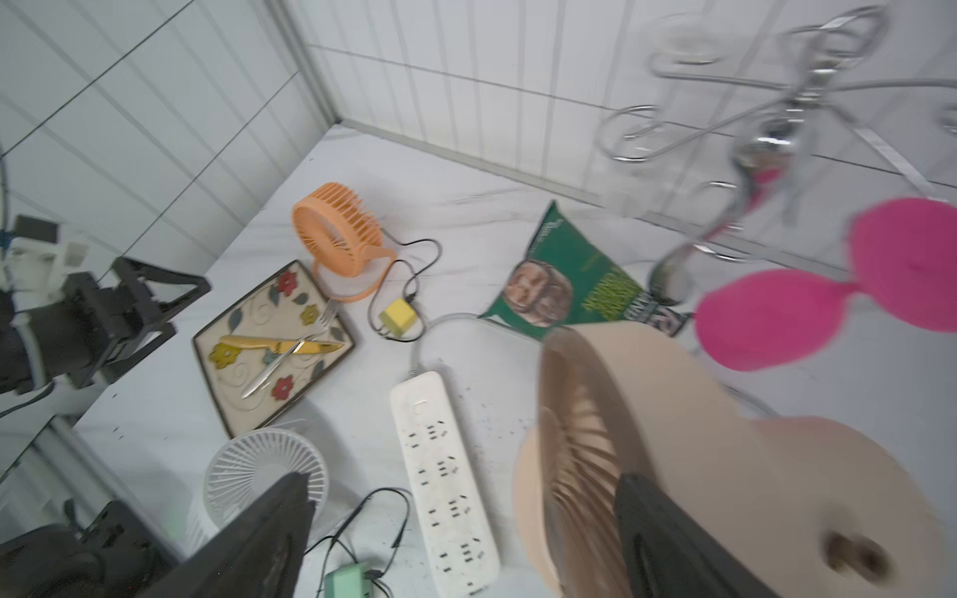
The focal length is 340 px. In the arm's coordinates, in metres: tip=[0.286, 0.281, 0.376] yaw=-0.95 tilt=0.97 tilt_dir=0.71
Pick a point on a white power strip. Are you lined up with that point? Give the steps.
White power strip: at (453, 522)
Where the gripper would land if it went straight down: (511, 494)
Offset right in the image ≈ -0.069 m
Offset up in the image ≈ -0.027 m
Image right, in the arm's axes = (cos(yaw), sin(yaw)) = (cos(-0.95), sin(-0.95)) = (0.582, -0.813)
Image up, in the arm's axes = (-sin(yaw), cos(yaw)) = (0.813, 0.582)
Move = offset right × image right + offset up × image up = -0.069 × (0.582, -0.813) + (-0.027) × (0.813, 0.582) = (-0.062, 0.040) m
New position = tip + move = (0.286, 0.281) + (-0.062, 0.040) = (0.224, 0.321) m
Distance to move = √((-0.062)² + 0.040²) = 0.074 m
Lined up (within 0.02 m)? 0.074 ≥ 0.02, so no
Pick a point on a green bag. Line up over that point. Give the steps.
Green bag: at (566, 285)
Where the gripper would land if it went straight down: (511, 494)
Offset right in the image ≈ 0.085 m
Offset up in the image ≈ 0.219 m
Image right, in the arm's axes = (cos(yaw), sin(yaw)) = (cos(-0.95), sin(-0.95)) = (0.582, -0.813)
Image up, in the arm's axes = (-sin(yaw), cos(yaw)) = (0.813, 0.582)
Move = offset right × image right + offset up × image up = 0.085 × (0.582, -0.813) + 0.219 × (0.813, 0.582) = (0.228, 0.058) m
New position = tip + move = (0.286, 0.281) + (0.228, 0.058) = (0.514, 0.339) m
Distance to move = √(0.228² + 0.058²) = 0.235 m
Lined up before the move (within 0.02 m)? 0.235 ≥ 0.02, so no
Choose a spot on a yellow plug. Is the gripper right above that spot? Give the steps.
Yellow plug: at (397, 316)
Where the gripper would land if it went straight down: (511, 494)
Offset right in the image ≈ -0.162 m
Offset up in the image ≈ 0.224 m
Image right, in the arm's axes = (cos(yaw), sin(yaw)) = (cos(-0.95), sin(-0.95)) = (0.582, -0.813)
Image up, in the arm's axes = (-sin(yaw), cos(yaw)) = (0.813, 0.582)
Move = offset right × image right + offset up × image up = -0.162 × (0.582, -0.813) + 0.224 × (0.813, 0.582) = (0.088, 0.262) m
New position = tip + move = (0.286, 0.281) + (0.088, 0.262) = (0.374, 0.543) m
Distance to move = √(0.088² + 0.262²) = 0.276 m
Lined up (within 0.02 m)? 0.276 ≥ 0.02, so no
